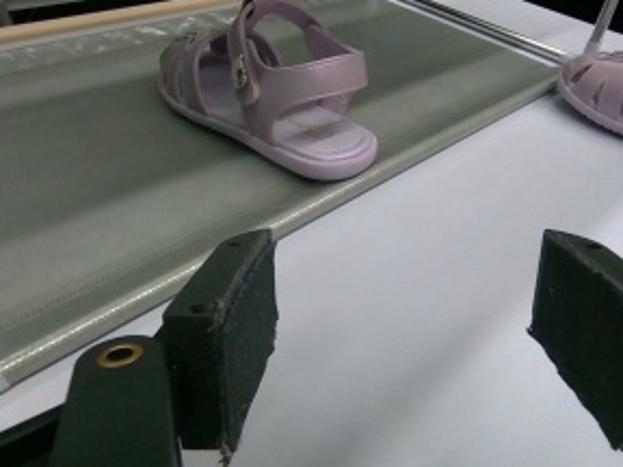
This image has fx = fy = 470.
(1) Find the depth of the spot at pixel (109, 199). Give it in centimetres.
Solution: Depth: 24.8 cm.
(2) What depth does the camera see the spot at pixel (258, 411) at? Give it in centimetres.
Solution: It's about 16.9 cm away.
(3) what's the gap in depth from the spot at pixel (89, 370) to the spot at pixel (464, 87)
Give it in centimetres.
Solution: By about 27.9 cm.
(4) what depth is the spot at pixel (373, 370) at
Give it in centimetres.
Solution: 18.0 cm.
(5) is the spot at pixel (109, 368) nearer to camera compared to the spot at pixel (52, 126)
(yes/no)
Solution: yes
